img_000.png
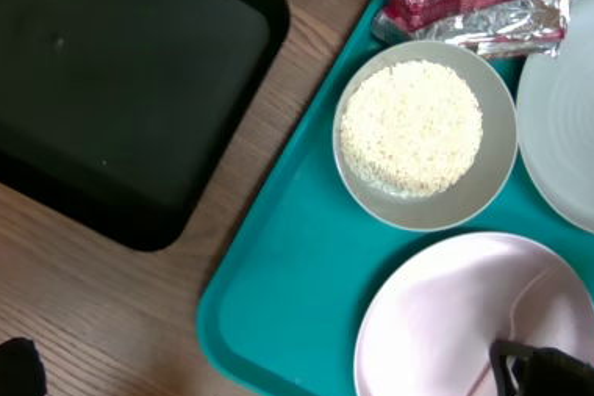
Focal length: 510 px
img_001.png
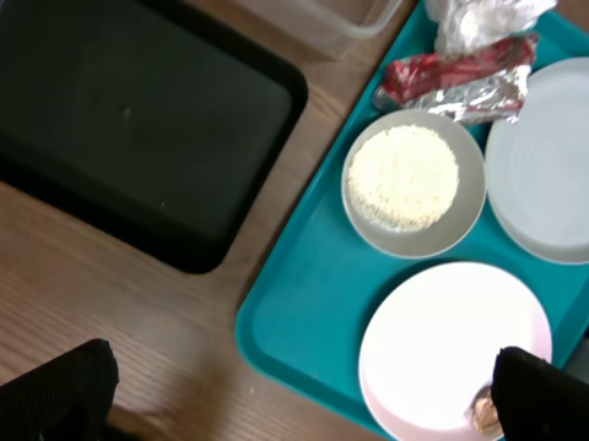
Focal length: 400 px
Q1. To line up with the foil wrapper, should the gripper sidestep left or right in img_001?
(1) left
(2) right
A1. (2) right

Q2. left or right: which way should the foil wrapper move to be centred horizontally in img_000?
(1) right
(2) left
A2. (2) left

